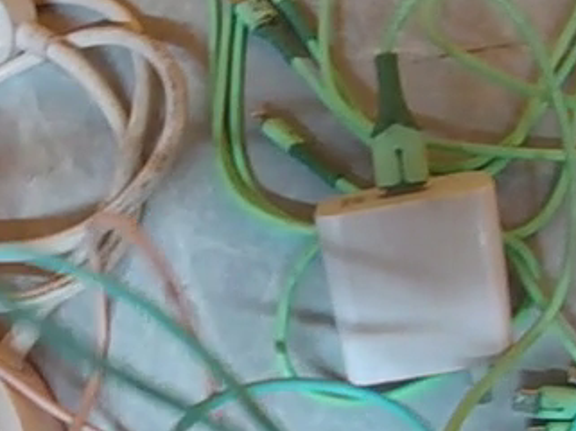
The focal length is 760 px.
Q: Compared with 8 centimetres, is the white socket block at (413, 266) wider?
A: no
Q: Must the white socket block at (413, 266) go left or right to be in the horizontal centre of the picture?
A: left
